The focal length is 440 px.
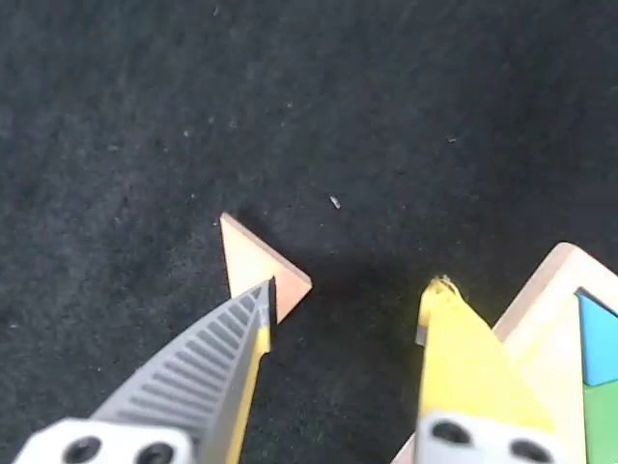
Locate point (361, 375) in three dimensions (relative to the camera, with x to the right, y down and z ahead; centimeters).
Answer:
(2.1, 5.0, 14.8)

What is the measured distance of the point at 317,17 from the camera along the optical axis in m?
0.124

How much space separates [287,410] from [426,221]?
0.256 ft

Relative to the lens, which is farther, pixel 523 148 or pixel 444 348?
pixel 523 148

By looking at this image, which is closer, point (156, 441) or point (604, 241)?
point (156, 441)

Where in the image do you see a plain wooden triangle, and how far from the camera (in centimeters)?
(252, 260), 12.9 centimeters

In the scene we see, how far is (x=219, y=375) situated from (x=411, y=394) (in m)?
0.087

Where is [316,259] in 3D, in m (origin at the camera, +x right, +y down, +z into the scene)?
(0.005, 0.010, 0.138)

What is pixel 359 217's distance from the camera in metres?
0.137

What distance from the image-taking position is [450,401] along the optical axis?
0.081 metres

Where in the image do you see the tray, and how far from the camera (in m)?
(545,304), 0.143 m

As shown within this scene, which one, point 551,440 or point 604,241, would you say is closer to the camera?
point 551,440

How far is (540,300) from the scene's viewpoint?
14.2 centimetres

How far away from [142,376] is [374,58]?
103 millimetres

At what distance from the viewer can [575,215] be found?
14.2 cm

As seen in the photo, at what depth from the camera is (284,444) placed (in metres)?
0.152

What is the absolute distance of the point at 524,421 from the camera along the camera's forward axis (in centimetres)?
7.6

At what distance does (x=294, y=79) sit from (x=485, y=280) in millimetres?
88

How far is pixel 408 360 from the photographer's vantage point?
0.148 m
